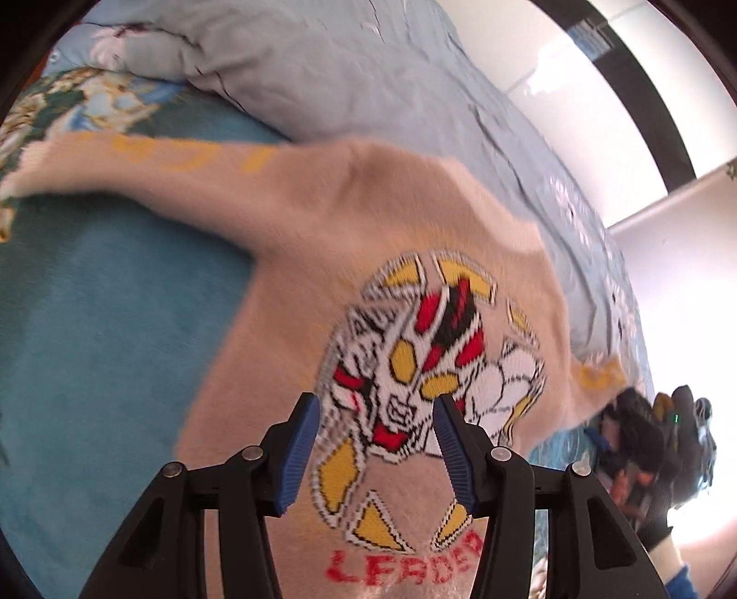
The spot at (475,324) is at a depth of 19.1 cm.
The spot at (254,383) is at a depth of 14.0 cm.
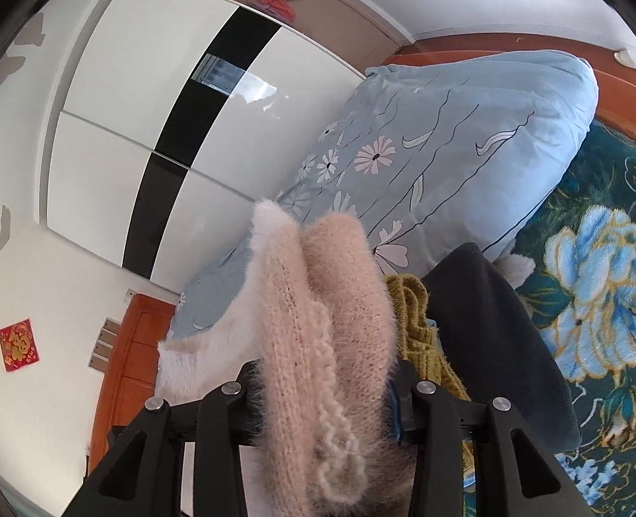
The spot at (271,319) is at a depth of 9.0 cm.
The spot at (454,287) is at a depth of 20.9 cm.
